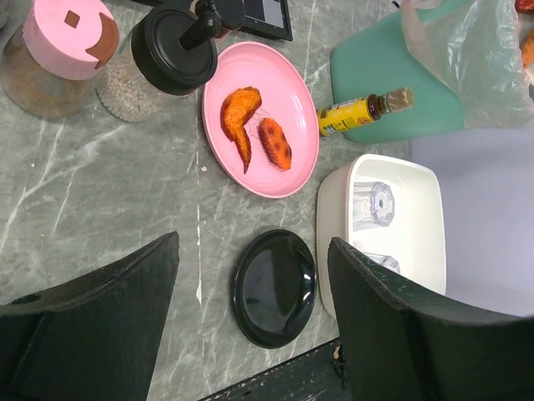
The pink-lidded jar near (54,58), left of the hand or right of it? Left.
Is my hand nearer to the small bottle near (355,113) or to the black plate near (275,280)? The black plate.
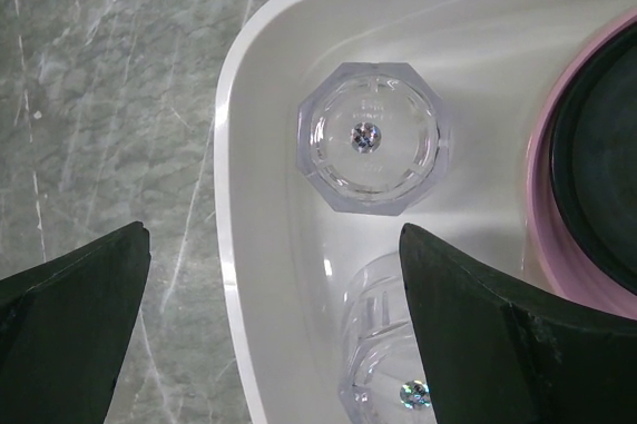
The black plate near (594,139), left of the hand or right of it? Right.
